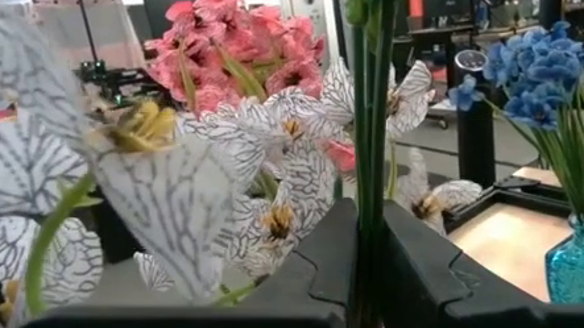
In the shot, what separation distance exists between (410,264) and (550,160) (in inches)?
14.47

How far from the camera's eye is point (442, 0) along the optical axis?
3.833 meters

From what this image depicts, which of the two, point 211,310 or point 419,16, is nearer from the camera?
point 211,310

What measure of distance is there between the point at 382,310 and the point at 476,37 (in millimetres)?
4629

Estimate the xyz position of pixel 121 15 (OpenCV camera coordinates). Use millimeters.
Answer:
(-1348, -1190, 3451)

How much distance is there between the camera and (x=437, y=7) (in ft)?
12.673

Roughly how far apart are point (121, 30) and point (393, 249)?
3.785m

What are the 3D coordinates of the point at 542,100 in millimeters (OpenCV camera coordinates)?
(203, -51, 327)

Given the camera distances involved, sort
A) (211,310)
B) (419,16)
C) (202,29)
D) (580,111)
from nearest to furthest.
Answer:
(211,310), (202,29), (580,111), (419,16)

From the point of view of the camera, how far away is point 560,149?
34.8 centimetres

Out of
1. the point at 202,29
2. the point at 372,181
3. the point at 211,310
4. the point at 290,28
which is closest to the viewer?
the point at 211,310

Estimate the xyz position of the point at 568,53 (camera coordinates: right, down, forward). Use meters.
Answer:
(0.211, -0.084, 0.303)

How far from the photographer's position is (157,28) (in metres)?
3.010

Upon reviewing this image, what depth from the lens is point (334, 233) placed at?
0.276 feet

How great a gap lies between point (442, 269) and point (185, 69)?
184mm

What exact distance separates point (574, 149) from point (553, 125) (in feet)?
0.129

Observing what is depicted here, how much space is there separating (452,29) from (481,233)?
3.741 meters

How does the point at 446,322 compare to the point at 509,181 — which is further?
the point at 509,181

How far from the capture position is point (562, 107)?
1.068 feet

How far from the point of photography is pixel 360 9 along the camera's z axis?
7.1cm

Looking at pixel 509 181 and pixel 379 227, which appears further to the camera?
pixel 509 181

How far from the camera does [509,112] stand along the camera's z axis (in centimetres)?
35.1

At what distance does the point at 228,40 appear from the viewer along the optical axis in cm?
23.5
